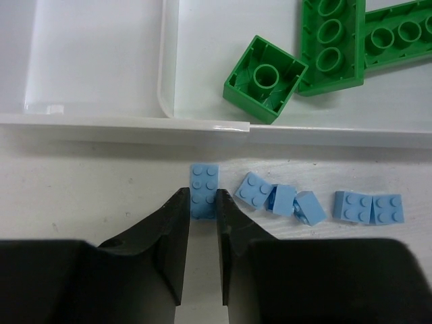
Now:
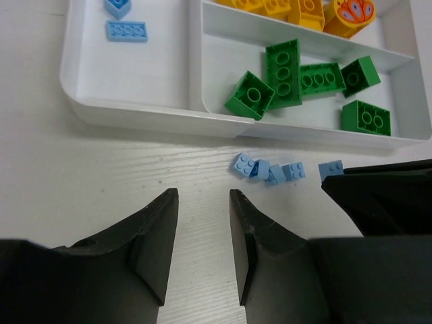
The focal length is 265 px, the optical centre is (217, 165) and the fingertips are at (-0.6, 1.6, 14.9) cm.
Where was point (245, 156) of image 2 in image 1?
[255, 177]
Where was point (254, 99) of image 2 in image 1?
[267, 84]
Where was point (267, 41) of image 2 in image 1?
out of view
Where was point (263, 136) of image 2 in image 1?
[290, 143]
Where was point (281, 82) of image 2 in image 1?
[327, 46]
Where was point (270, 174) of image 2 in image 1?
[296, 208]
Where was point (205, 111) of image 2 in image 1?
[164, 115]
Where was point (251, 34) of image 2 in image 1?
out of view
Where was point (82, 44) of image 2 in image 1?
[33, 37]
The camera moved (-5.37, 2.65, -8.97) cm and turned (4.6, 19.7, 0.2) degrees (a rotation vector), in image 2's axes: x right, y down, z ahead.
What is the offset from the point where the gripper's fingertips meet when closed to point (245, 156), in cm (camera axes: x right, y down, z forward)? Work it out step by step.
Match in image 1: (255, 177)
Lens distortion: small
Corrected for the turn = (255, 177) rotated by (-4.6, -19.7, -0.2) degrees = (163, 199)
Shift in x = 163 - 245 = -82 px
Pixels from centre = 163 - 217 = -54 px
Depth = (focal length * move right - pixels from centre * move ahead) / shift = (265 * (-5.37) - (-54) * (-8.97)) / (-82) = (-1423.05 - 484.38) / (-82) = -1907.43 / (-82) = 23.3 cm
Right of the camera = (x - centre x) * depth / focal length = (245 - 217) * 23.3 / 265 = 2.5 cm
Down from the camera = (y - centre y) * depth / focal length = (156 - 165) * 23.3 / 265 = -0.8 cm
From the fingertips = (right, down, depth) - fingertips = (2.5, -0.8, 23.3) - (-0.6, 1.6, 14.9) = (3.1, -2.4, 8.4) cm
Between the fingers? no
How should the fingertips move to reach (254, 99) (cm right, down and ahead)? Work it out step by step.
Match in image 1: (267, 84)
Lens distortion: small
Corrected for the turn = (267, 84) rotated by (-4.6, -19.7, -0.2) degrees = (175, 107)
Shift in x = 175 - 254 = -79 px
Pixels from centre = 175 - 217 = -42 px
Depth = (focal length * move right - pixels from centre * move ahead) / shift = (265 * (-5.37) - (-42) * (-8.97)) / (-79) = (-1423.05 - 376.74) / (-79) = -1799.79 / (-79) = 22.8 cm
Right of the camera = (x - centre x) * depth / focal length = (254 - 217) * 22.8 / 265 = 3.2 cm
Down from the camera = (y - centre y) * depth / focal length = (99 - 165) * 22.8 / 265 = -5.7 cm
From the fingertips = (right, down, depth) - fingertips = (3.2, -5.7, 22.8) - (-0.6, 1.6, 14.9) = (3.8, -7.3, 7.9) cm
Between the fingers? no
